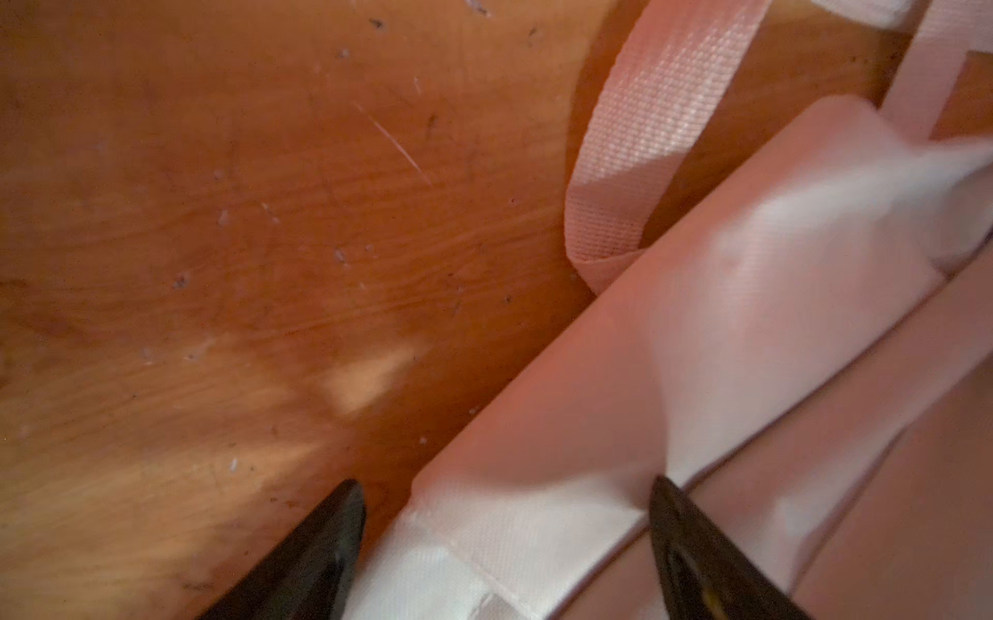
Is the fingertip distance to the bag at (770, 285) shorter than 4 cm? no
